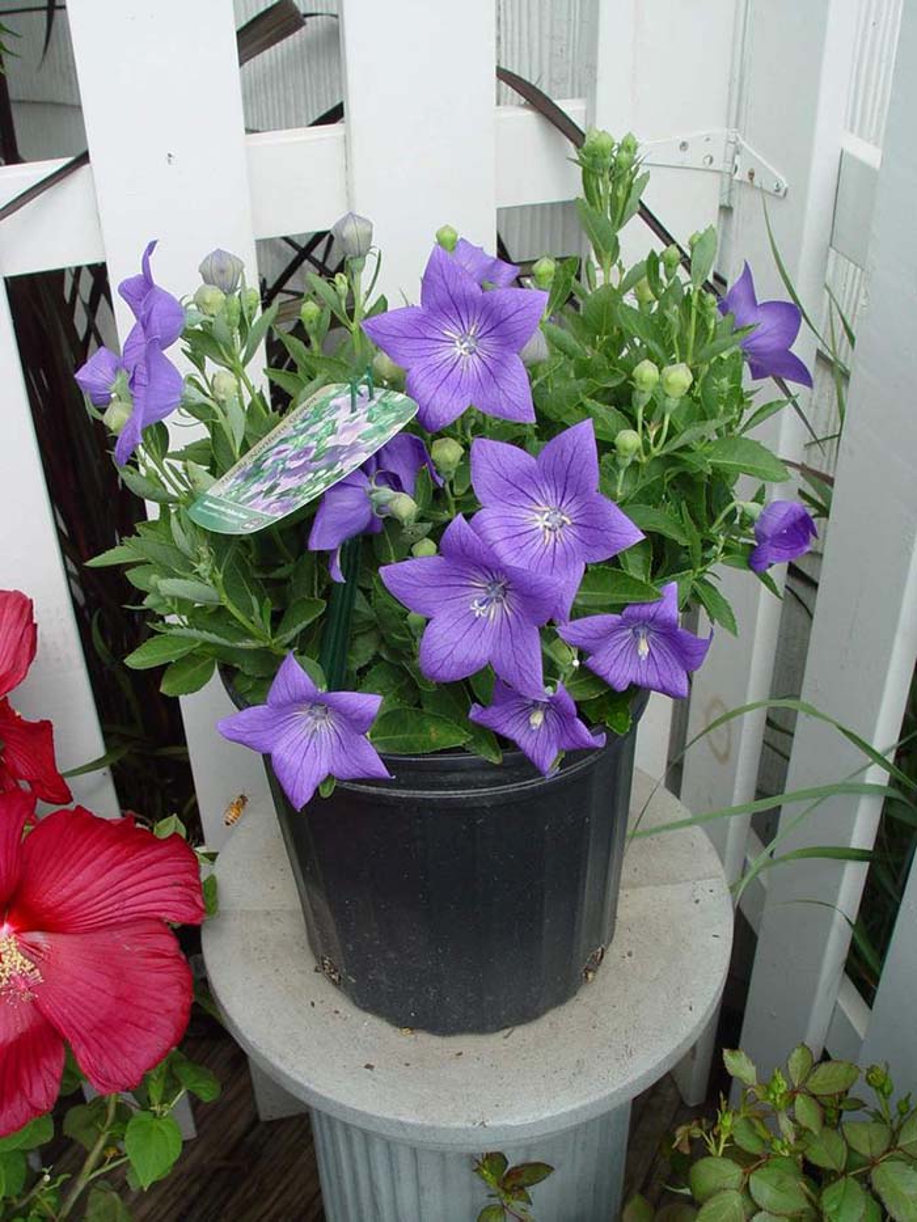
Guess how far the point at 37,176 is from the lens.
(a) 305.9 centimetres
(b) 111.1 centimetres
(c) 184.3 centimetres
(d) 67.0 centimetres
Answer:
(b) 111.1 centimetres
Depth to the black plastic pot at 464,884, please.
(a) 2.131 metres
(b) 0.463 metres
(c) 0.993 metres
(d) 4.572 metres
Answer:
(c) 0.993 metres
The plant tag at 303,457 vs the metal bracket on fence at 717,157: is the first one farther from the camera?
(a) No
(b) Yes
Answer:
(a) No
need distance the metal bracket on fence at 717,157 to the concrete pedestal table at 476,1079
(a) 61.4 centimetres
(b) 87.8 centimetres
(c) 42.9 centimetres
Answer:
(a) 61.4 centimetres
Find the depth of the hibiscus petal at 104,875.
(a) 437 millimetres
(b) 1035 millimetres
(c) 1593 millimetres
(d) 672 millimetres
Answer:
(b) 1035 millimetres
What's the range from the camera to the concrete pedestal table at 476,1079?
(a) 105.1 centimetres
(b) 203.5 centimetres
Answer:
(a) 105.1 centimetres
